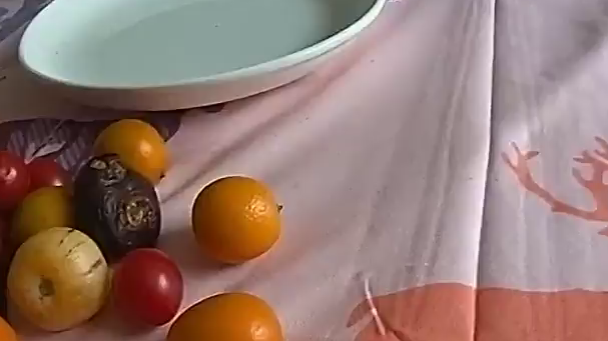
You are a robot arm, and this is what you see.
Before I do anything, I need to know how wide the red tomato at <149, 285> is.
2.8 centimetres, roughly.
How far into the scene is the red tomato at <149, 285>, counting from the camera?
I'd estimate 23.3 centimetres.
